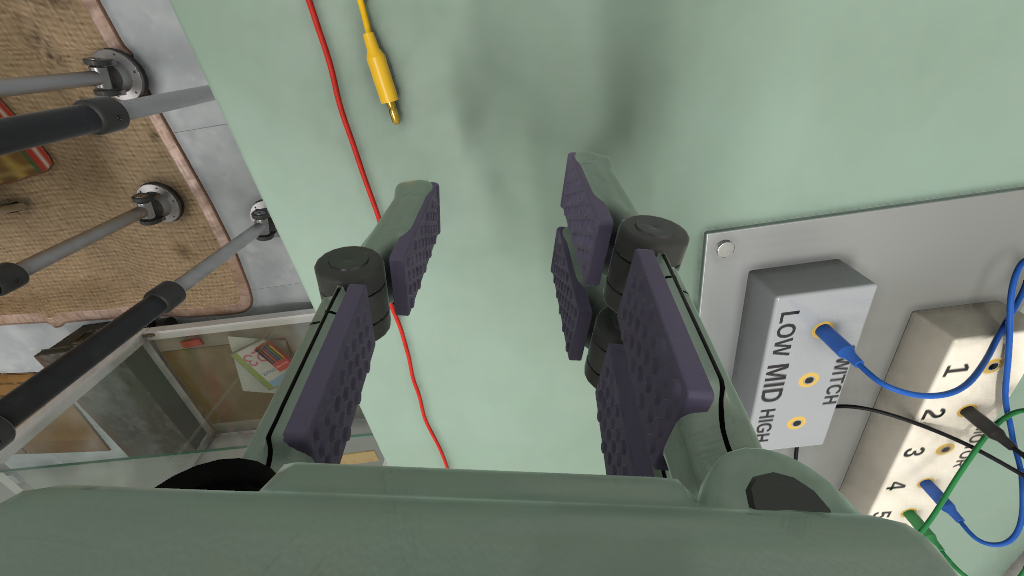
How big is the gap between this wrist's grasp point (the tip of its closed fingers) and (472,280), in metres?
0.117

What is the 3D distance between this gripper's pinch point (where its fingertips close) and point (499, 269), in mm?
112

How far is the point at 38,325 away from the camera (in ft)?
3.931

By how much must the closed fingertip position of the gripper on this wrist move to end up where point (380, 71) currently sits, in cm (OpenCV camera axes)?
(-5.3, -7.8, 5.3)

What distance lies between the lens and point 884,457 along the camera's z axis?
291mm

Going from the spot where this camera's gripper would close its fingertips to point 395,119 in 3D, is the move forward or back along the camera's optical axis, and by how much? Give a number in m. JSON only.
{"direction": "forward", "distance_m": 0.064}

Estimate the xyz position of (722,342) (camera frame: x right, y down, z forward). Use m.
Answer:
(0.133, 0.034, 0.266)

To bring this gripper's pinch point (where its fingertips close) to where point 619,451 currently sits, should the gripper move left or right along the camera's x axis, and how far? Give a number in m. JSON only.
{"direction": "right", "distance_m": 0.025}

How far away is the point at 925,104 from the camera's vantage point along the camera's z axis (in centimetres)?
19.9

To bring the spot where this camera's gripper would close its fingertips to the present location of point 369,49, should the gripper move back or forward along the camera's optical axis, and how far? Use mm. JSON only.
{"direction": "forward", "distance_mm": 49}

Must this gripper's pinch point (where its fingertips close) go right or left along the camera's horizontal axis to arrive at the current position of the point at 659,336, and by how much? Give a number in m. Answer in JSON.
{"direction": "right", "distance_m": 0.028}

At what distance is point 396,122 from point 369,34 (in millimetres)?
35

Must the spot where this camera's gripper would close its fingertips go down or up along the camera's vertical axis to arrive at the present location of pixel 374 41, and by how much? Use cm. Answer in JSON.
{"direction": "up", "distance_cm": 8.9}

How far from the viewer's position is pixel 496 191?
218 millimetres

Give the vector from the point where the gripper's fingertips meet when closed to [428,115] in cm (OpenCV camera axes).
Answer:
(-3.5, -6.6, 6.9)

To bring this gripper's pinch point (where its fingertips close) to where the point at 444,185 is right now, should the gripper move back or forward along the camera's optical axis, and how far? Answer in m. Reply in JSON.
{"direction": "forward", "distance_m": 0.086}

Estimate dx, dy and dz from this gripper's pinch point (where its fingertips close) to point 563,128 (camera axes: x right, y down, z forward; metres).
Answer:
(0.029, -0.061, 0.073)

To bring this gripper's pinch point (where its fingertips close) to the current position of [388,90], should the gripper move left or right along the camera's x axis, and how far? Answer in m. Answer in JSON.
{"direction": "left", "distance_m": 0.050}
